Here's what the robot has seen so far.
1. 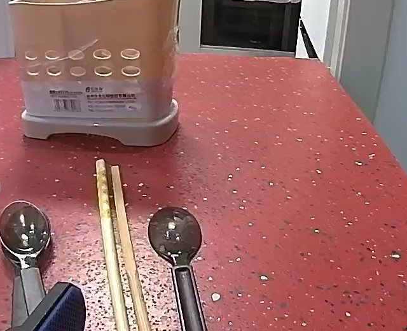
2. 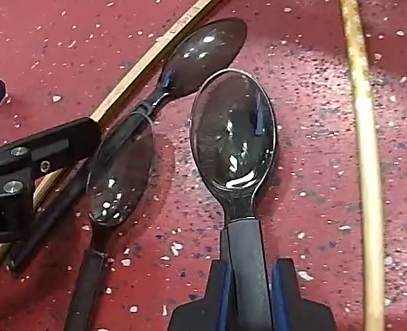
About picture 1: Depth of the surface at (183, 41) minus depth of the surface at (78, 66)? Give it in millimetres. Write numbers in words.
one thousand seven hundred twenty-three millimetres
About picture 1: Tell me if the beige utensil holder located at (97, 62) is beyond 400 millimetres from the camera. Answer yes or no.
no
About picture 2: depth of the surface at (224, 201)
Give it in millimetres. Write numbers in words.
one hundred thirty-seven millimetres
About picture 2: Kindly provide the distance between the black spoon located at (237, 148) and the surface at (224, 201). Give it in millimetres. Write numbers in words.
nineteen millimetres
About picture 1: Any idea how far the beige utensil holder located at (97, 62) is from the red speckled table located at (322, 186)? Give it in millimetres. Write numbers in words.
two hundred six millimetres
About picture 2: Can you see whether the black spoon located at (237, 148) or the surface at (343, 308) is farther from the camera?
the black spoon located at (237, 148)
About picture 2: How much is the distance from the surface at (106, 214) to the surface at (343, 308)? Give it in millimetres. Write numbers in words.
ninety-seven millimetres
